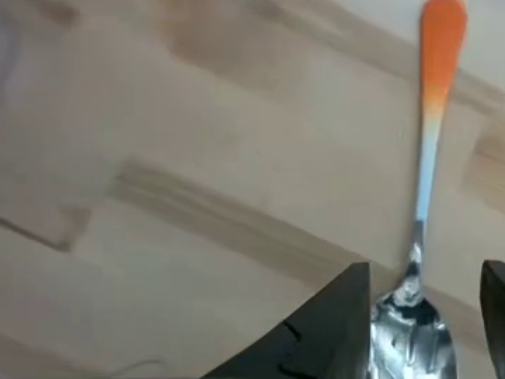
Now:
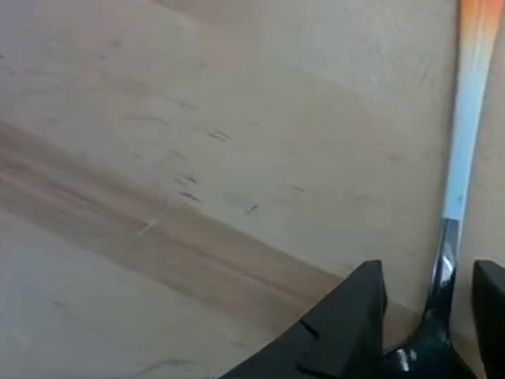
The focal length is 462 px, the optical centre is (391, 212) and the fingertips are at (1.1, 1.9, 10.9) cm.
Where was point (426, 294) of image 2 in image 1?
[404, 263]
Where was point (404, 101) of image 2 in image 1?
[390, 151]
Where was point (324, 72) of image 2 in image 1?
[342, 132]
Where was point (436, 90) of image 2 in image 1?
[408, 144]
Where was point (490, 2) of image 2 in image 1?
[440, 92]
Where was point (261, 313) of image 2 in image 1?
[305, 273]
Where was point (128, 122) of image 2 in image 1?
[225, 163]
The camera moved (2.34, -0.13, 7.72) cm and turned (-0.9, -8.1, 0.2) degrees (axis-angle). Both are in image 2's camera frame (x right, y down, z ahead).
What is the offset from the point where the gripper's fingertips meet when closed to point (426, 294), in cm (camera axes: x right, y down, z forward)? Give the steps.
In image 1: (404, 263)
Lens distortion: small
With the camera's turn undone = (404, 263) rotated by (0.9, 8.1, -0.2) degrees = (470, 256)
Disparity in x = 470 - 426 = 44 px
Pixels from centre = 470 - 391 = 79 px
Depth = (focal length × move right - pixels from centre × move ahead) / disparity = (462 × 2.34 - 79 × 7.72) / 44 = (1081.08 - 609.88) / 44 = 471.2 / 44 = 10.7 cm
Right of the camera = (x - centre x) × depth / focal length = (426 - 391) × 10.7 / 462 = 0.8 cm
Down from the camera = (y - centre y) × depth / focal length = (294 - 212) × 10.7 / 462 = 1.9 cm
From the fingertips = (right, down, depth) - fingertips = (0.8, 1.9, 10.7) - (1.1, 1.9, 10.9) = (-0.3, 0.0, -0.2) cm
Between the fingers? yes
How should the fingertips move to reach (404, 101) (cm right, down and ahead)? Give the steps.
In image 1: (390, 151)
Lens distortion: small
With the camera's turn undone = (390, 151) rotated by (0.9, 8.1, -0.2) degrees = (456, 143)
Disparity in x = 456 - 404 = 52 px
Pixels from centre = 456 - 391 = 65 px
Depth = (focal length × move right - pixels from centre × move ahead) / disparity = (462 × 2.34 - 65 × 7.72) / 52 = (1081.08 - 501.8) / 52 = 579.28 / 52 = 11.1 cm
Right of the camera = (x - centre x) × depth / focal length = (404 - 391) × 11.1 / 462 = 0.3 cm
Down from the camera = (y - centre y) × depth / focal length = (101 - 212) × 11.1 / 462 = -2.7 cm
From the fingertips = (right, down, depth) - fingertips = (0.3, -2.7, 11.1) - (1.1, 1.9, 10.9) = (-0.8, -4.6, 0.2) cm
Between the fingers? no
